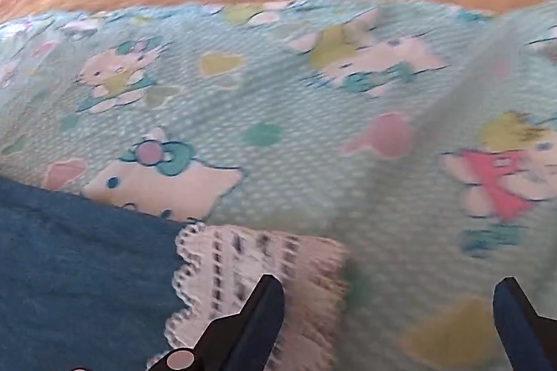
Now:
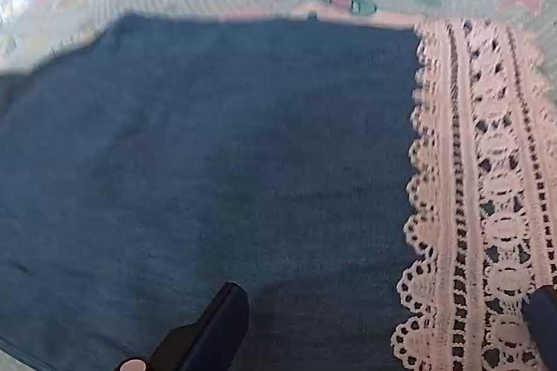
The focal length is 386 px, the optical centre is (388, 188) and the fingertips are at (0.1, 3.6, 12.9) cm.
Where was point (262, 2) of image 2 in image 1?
[88, 142]
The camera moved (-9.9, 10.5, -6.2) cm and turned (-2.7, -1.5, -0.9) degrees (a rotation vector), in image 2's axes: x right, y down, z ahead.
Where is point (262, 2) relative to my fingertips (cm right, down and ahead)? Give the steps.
Same point in image 1: (88, 142)
Lens distortion: too large to triangulate
Depth by eye ~ 27.1 cm
Right of the camera ~ -10.1 cm
Down from the camera ~ -14.9 cm
From the fingertips = (right, down, depth) - fingertips = (-10.1, -14.9, 27.1) - (0.1, 3.6, 12.9) = (-10.2, -18.5, 14.2) cm
If I closed now, would that point be between the fingertips? no
